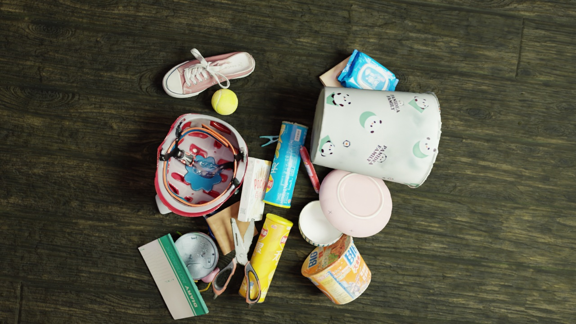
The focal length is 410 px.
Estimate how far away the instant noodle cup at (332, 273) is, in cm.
101.8
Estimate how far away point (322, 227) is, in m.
1.008
